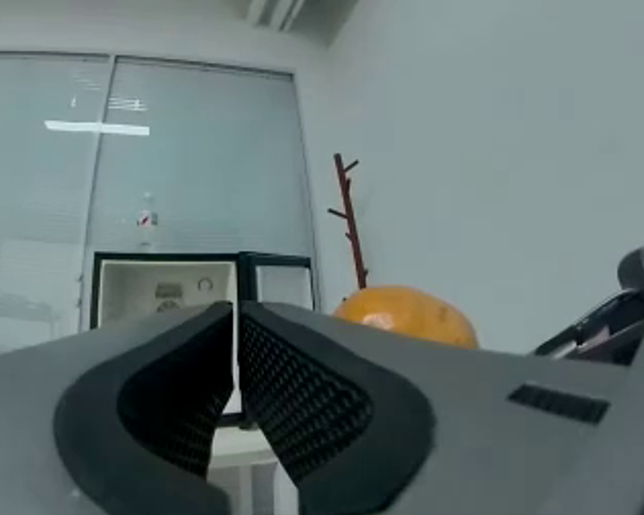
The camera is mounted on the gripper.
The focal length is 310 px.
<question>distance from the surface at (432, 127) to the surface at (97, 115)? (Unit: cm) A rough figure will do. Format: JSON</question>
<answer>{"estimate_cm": 153}</answer>
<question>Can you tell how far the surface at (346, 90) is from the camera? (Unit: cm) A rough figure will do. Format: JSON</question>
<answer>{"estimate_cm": 164}</answer>
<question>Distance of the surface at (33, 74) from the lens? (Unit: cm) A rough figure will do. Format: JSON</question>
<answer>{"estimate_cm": 92}</answer>
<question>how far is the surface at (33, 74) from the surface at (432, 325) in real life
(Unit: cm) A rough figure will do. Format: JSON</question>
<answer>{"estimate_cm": 189}</answer>
